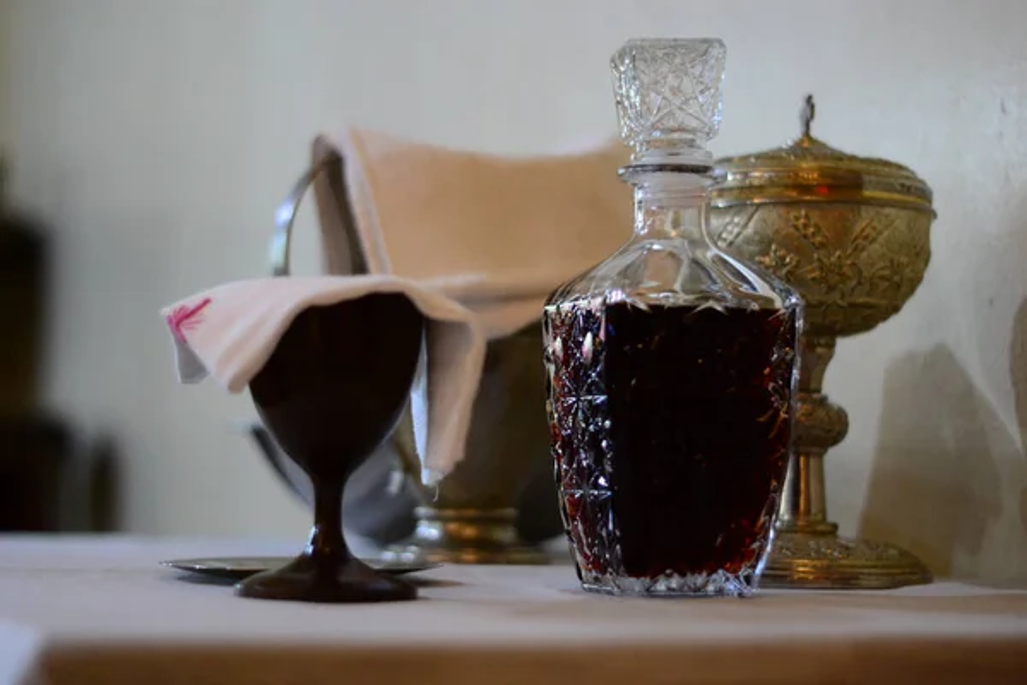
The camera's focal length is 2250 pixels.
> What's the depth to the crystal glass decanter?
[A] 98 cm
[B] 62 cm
A
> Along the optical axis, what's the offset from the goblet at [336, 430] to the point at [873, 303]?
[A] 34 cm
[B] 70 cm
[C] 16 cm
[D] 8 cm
C
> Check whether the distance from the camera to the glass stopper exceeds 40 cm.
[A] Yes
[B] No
A
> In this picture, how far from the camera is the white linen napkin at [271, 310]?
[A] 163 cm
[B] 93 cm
B
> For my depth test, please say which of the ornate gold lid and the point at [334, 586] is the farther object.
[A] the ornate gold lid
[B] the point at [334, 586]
A
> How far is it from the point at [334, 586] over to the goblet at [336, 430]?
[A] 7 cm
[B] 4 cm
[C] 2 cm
A
